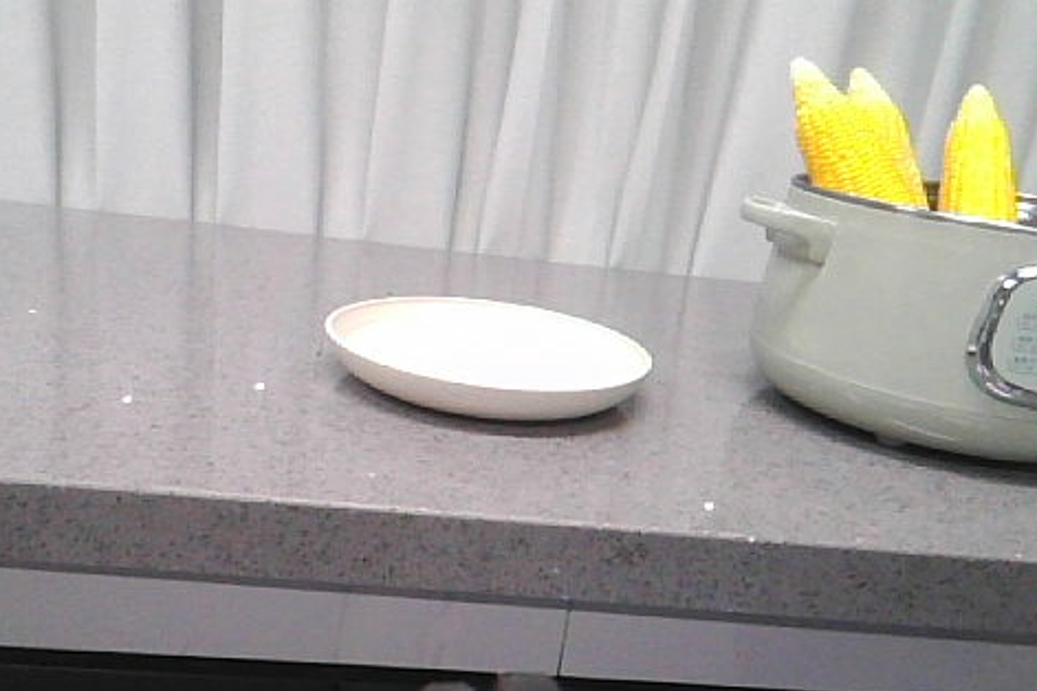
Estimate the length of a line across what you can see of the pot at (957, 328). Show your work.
Real size: about 12.4 cm
Endpoints: (938, 447), (976, 219)
Size in pixels = sqrt((976 - 938)^2 + (447 - 219)^2) = 231 px
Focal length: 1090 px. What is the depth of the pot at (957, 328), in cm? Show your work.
Distance = focal length * real size / size in pixels = 1090 * 12.4 / 231 = 58.5 cm
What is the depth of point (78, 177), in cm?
104.9
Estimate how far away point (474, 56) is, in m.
1.04
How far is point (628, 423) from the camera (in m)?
0.64
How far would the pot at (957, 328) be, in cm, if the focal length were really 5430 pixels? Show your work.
Distance = focal length * real size / size in pixels = 5430 * 12.4 / 231 = 291.5 cm
